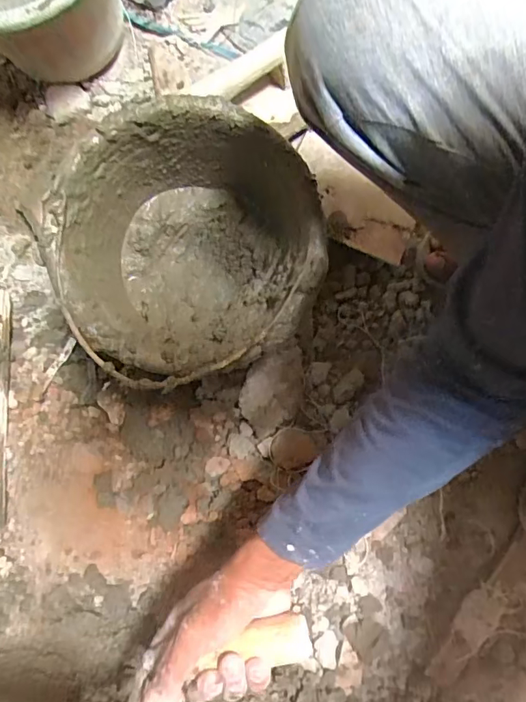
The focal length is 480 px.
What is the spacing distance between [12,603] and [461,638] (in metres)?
0.47

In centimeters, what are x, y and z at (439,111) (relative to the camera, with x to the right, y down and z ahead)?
(11.1, -15.2, 30.5)

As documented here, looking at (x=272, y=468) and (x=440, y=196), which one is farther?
(x=272, y=468)

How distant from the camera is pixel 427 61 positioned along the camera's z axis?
29.0 centimetres

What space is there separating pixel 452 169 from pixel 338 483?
0.805 ft

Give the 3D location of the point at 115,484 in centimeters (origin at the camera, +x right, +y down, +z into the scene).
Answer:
(-16.5, 14.9, 54.0)

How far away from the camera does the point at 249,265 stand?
551 millimetres

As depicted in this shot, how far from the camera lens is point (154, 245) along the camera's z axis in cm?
56.5

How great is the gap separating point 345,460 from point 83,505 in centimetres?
32.0

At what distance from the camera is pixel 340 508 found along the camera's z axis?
1.244ft

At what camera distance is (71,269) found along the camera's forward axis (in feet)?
1.41

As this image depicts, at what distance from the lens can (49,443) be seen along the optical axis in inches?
21.24

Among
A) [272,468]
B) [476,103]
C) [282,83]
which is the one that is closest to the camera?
[476,103]

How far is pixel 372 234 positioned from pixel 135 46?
1.487 feet

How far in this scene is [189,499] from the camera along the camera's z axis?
0.52m

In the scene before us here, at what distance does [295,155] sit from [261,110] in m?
0.18

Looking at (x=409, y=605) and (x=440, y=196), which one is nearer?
(x=440, y=196)

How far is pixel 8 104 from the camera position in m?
0.68

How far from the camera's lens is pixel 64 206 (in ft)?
1.38

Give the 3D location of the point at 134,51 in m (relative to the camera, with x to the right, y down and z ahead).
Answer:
(-0.187, -0.435, 0.701)

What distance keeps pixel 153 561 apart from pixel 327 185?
1.553ft

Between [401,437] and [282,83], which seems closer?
[401,437]

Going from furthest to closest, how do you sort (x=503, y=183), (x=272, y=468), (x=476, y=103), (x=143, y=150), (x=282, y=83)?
(x=282, y=83), (x=272, y=468), (x=143, y=150), (x=503, y=183), (x=476, y=103)
